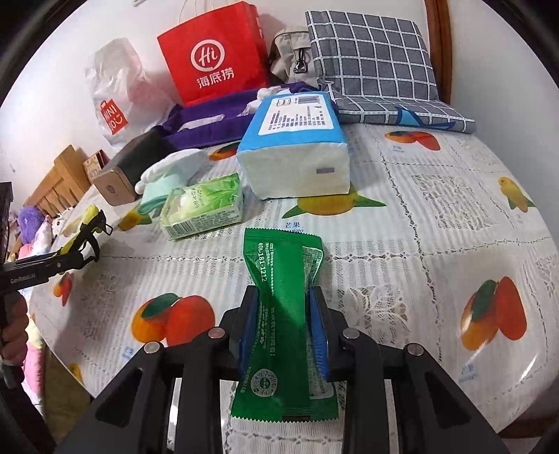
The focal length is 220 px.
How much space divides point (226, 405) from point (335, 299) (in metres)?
0.096

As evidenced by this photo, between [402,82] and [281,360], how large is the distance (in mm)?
497

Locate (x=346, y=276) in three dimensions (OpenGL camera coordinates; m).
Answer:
(0.042, -0.026, -0.137)

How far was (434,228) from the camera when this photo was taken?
145 millimetres

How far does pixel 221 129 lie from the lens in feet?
0.953

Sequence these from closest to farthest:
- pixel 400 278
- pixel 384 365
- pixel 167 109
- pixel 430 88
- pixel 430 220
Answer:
1. pixel 384 365
2. pixel 400 278
3. pixel 430 220
4. pixel 430 88
5. pixel 167 109

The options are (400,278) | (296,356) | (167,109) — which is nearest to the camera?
(296,356)

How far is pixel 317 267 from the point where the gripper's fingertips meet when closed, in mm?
28

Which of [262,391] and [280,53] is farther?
[280,53]

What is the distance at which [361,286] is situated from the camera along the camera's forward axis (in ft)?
0.429

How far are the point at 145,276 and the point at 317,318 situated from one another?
165mm

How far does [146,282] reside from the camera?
165mm

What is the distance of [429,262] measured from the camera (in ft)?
0.421

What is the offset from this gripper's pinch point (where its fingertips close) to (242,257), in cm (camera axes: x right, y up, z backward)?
(-3.3, 2.1, -3.4)

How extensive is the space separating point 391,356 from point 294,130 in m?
0.169

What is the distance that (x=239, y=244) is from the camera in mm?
171

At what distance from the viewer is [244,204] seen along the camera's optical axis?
0.201 m

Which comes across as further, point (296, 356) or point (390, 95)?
point (390, 95)

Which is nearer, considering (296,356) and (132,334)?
(296,356)

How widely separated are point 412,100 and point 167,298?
51.9 cm

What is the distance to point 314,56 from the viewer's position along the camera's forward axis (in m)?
0.300

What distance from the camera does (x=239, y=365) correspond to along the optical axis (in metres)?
0.062

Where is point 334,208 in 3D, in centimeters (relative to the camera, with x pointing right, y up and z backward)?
(4.2, 2.5, -17.8)

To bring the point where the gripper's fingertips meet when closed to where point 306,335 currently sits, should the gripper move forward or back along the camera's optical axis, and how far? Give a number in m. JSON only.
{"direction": "back", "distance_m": 0.034}

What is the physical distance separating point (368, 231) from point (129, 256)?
0.238m

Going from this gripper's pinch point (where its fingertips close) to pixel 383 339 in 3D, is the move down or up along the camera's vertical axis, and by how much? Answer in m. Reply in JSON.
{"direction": "down", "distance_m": 0.023}

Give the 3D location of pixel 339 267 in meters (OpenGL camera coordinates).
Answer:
(0.038, -0.020, -0.143)
